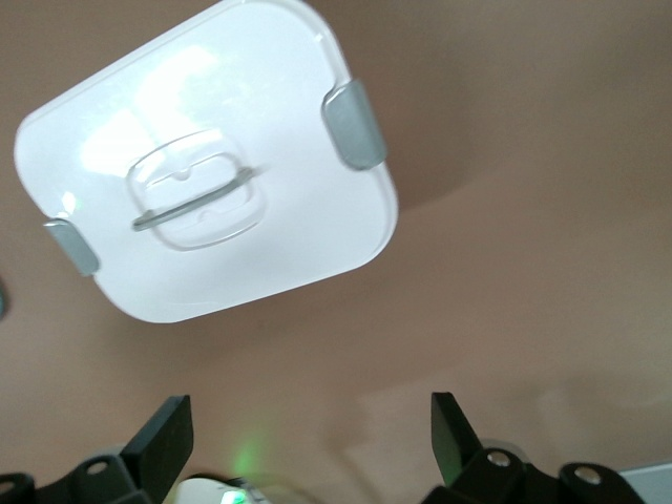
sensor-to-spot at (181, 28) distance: 30.3cm
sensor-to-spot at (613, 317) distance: 53.0cm
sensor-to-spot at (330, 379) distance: 66.3cm
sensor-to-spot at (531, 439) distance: 65.6cm
